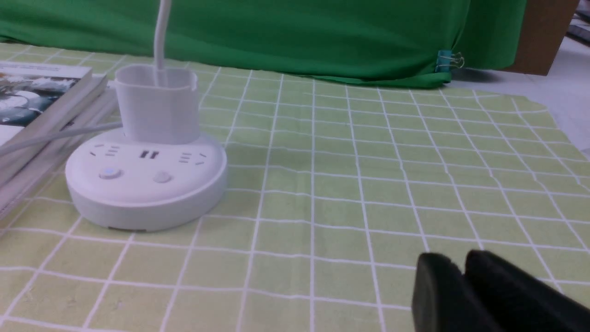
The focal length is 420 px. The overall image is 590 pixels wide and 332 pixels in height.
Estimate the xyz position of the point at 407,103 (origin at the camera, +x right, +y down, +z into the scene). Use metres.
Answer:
(0.153, -0.092, 0.571)

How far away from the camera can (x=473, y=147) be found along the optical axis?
49.2 cm

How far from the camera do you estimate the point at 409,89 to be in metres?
0.608

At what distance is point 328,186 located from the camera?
1.327 ft

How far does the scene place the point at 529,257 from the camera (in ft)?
1.158

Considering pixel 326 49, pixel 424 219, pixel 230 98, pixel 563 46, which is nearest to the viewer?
pixel 424 219

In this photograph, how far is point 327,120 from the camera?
0.511m

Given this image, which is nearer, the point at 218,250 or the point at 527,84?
the point at 218,250

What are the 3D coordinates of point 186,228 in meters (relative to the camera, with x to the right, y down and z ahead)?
(-0.088, 0.047, 0.338)

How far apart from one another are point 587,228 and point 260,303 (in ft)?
1.038

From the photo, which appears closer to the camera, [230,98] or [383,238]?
[383,238]

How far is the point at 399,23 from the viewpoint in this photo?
0.573 metres

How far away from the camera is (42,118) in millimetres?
374

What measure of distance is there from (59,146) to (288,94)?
0.908 feet

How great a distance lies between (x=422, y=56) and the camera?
0.599 metres

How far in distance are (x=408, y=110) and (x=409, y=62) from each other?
3.62 inches

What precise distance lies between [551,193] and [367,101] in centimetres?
24.3
